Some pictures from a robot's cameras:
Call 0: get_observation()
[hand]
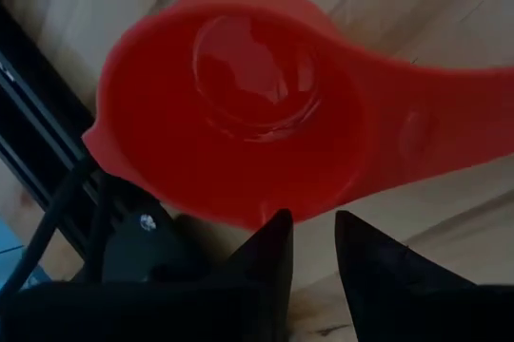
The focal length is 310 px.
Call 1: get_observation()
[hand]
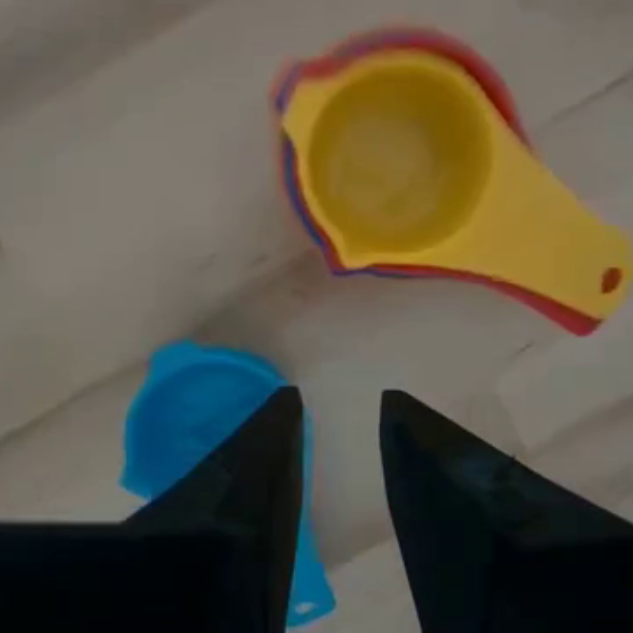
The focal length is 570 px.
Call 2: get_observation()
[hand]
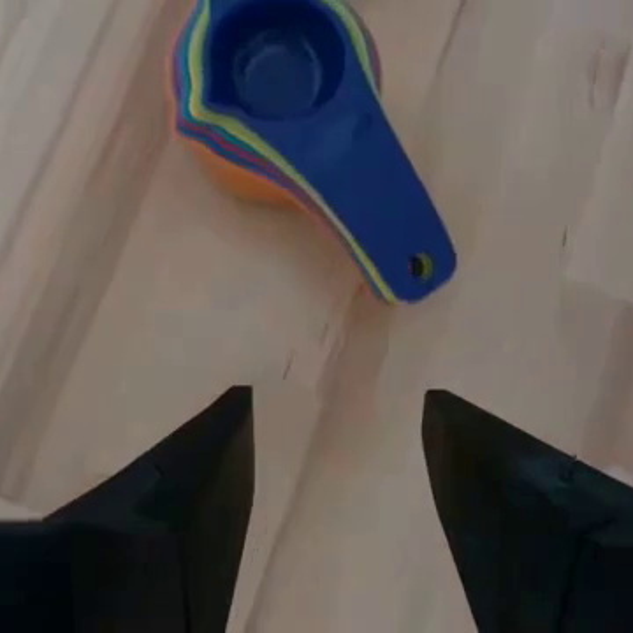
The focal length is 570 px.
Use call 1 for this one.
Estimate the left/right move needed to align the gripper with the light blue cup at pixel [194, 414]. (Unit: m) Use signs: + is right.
-0.054
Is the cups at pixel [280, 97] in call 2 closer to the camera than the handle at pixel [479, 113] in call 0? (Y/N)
N
